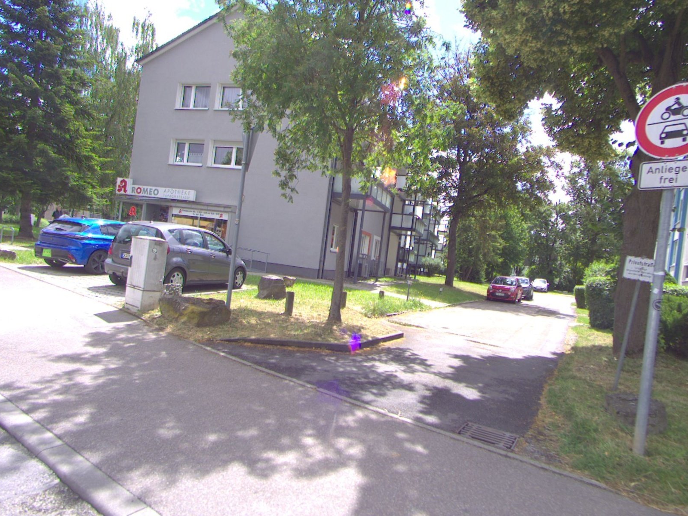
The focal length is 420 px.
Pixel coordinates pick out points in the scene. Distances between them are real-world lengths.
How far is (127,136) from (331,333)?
29058 mm

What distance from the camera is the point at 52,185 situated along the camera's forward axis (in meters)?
21.7

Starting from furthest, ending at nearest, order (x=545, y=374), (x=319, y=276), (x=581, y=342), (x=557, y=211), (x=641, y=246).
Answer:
1. (x=557, y=211)
2. (x=319, y=276)
3. (x=581, y=342)
4. (x=641, y=246)
5. (x=545, y=374)

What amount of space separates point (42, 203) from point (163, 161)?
5.91 metres

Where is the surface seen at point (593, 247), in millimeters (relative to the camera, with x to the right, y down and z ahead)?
(33913, -1394, 56885)

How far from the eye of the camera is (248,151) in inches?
287

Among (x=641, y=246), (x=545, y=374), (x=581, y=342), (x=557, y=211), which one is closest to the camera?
(x=545, y=374)

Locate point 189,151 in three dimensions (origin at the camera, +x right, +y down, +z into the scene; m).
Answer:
(-7.96, -5.30, 22.27)

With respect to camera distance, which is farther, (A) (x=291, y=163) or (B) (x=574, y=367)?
(A) (x=291, y=163)

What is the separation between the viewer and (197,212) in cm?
2117

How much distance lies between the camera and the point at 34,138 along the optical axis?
22277 millimetres

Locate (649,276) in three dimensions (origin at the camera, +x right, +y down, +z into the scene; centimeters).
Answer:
(411, 25, 559)

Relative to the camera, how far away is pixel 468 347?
8.33 m

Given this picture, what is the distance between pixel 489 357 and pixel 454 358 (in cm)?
86

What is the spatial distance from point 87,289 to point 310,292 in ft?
18.8

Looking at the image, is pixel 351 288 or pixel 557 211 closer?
pixel 351 288

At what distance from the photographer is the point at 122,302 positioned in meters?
8.31

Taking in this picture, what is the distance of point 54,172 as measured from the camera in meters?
21.2

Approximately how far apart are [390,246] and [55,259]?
26.3 meters

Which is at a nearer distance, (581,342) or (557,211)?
(581,342)

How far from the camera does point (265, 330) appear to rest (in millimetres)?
6990

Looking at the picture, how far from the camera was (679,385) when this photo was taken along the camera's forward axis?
648 centimetres

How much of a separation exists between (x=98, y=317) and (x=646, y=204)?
9510 millimetres
